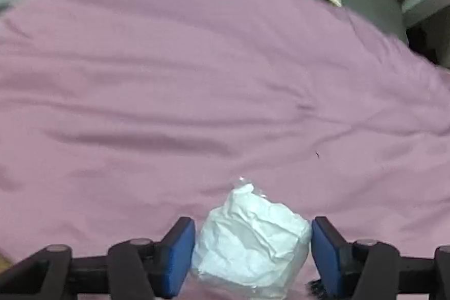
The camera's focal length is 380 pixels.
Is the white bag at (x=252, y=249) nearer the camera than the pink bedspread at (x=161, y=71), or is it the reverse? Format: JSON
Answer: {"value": "white bag"}
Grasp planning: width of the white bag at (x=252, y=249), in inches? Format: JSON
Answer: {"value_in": 1.5}
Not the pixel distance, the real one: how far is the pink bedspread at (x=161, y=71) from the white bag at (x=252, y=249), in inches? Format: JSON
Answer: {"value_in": 10.0}
